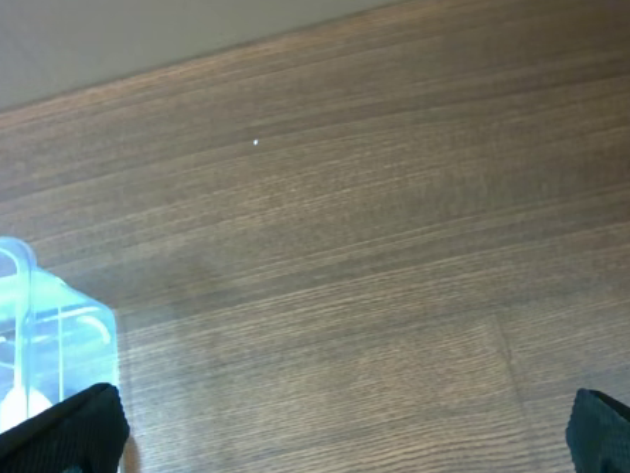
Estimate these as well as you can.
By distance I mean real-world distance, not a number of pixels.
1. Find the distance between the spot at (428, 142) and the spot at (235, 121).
158 millimeters
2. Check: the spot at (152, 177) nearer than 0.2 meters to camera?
no
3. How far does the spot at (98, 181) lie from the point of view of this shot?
382 millimeters
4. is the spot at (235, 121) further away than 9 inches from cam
yes
